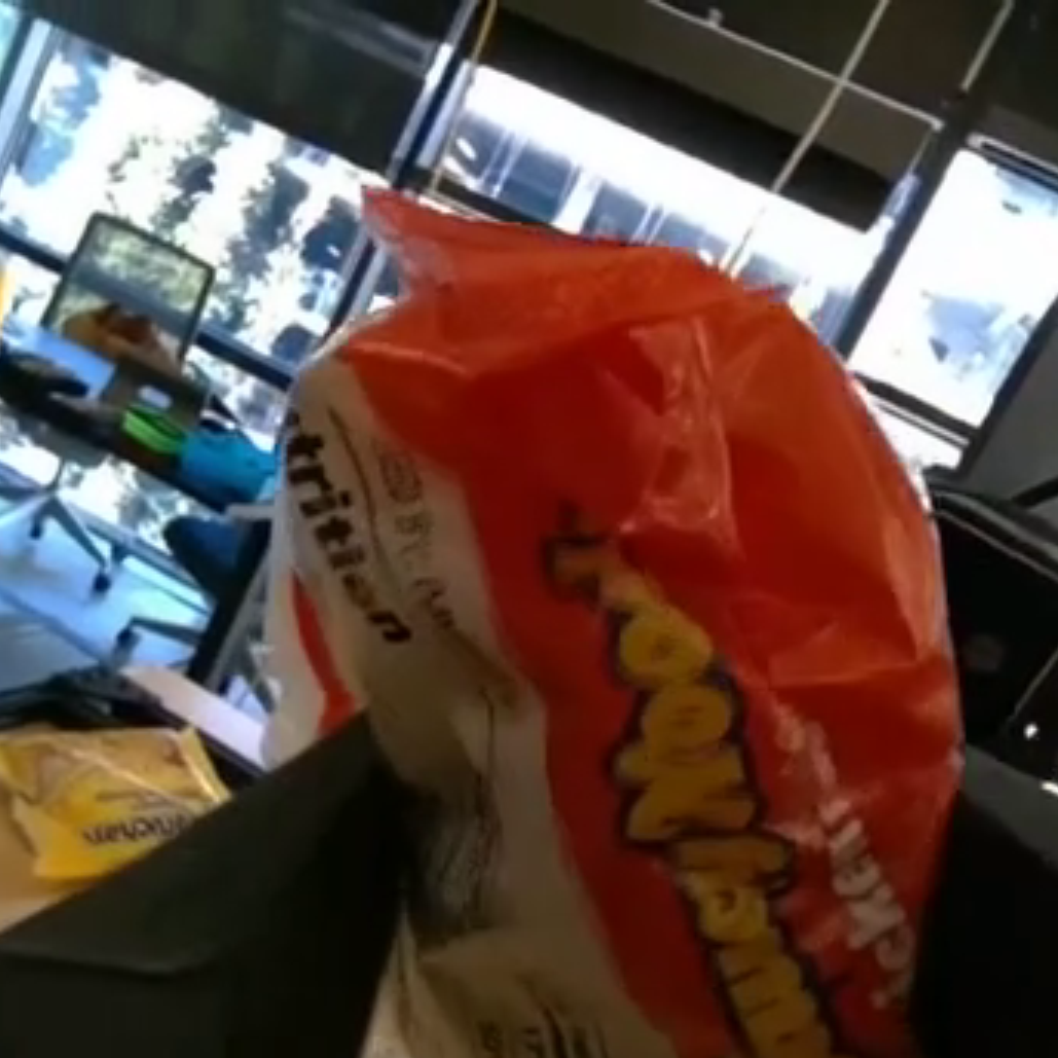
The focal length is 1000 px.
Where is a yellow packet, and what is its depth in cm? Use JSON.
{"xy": [112, 788], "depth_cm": 61.1}
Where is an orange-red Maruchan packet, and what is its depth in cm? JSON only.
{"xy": [606, 584], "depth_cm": 7.0}
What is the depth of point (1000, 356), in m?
3.312
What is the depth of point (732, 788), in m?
0.071
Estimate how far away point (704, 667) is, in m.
0.070
